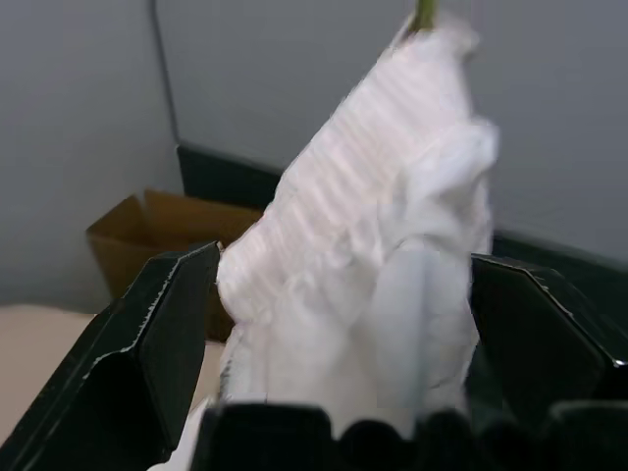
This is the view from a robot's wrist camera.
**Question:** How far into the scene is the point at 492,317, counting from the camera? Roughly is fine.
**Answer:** 85mm.

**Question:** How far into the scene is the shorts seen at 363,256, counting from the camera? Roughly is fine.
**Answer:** 100mm.

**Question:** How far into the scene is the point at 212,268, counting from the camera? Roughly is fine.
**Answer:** 113mm.

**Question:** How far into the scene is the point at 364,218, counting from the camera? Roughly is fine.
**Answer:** 113mm.

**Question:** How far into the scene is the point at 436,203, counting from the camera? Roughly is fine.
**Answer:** 94mm.

